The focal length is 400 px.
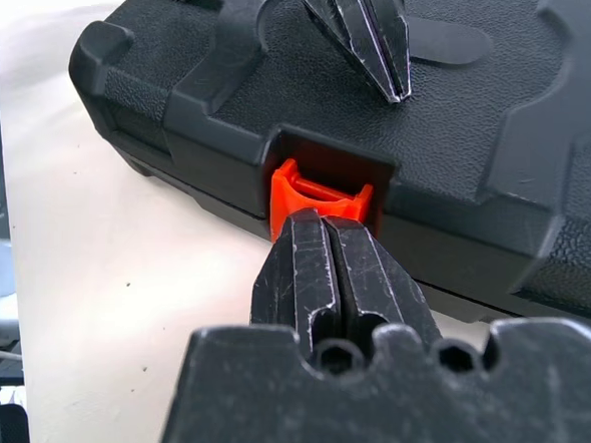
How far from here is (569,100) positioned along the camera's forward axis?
0.11m

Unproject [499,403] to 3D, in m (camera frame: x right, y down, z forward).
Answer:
(0.022, 0.020, 0.043)

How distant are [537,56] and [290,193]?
88mm

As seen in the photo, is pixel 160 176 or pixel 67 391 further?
pixel 160 176

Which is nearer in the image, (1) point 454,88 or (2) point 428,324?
(2) point 428,324

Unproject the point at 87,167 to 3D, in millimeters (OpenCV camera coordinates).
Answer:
(-105, -27, 199)

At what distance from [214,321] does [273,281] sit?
0.09m

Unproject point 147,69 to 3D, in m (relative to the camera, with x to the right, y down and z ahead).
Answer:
(-0.052, -0.053, 0.137)

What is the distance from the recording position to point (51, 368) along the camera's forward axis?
0.479ft

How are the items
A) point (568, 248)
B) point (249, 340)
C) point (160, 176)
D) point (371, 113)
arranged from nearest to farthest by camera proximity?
point (249, 340)
point (568, 248)
point (371, 113)
point (160, 176)

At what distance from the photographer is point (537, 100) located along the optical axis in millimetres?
113

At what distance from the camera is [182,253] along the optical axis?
0.17 m

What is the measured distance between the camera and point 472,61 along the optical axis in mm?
124

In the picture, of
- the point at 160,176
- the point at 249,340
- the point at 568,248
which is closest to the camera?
the point at 249,340

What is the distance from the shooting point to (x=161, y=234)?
0.18 meters

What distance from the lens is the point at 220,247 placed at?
17.1 centimetres

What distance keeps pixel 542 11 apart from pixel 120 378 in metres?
0.20

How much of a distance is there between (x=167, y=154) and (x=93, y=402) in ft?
0.30

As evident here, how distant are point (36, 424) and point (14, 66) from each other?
0.22 metres

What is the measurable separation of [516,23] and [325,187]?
0.09 m

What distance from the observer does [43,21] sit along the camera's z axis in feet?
0.90

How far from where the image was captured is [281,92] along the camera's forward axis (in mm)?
126
